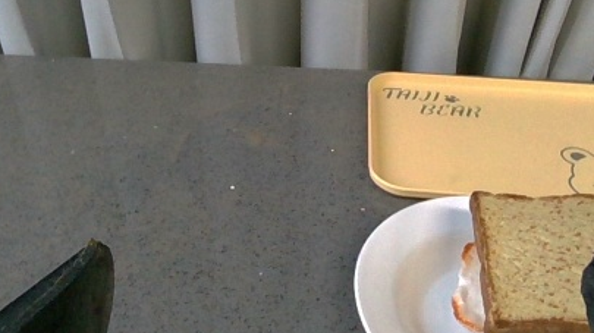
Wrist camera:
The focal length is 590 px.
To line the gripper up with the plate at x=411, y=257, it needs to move 78 mm right.
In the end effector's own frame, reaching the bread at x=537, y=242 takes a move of 147 mm right, 170 mm down and 208 mm forward.
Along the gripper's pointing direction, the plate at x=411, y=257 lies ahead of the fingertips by 243 mm.
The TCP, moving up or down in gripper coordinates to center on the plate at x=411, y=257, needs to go 213 mm down.
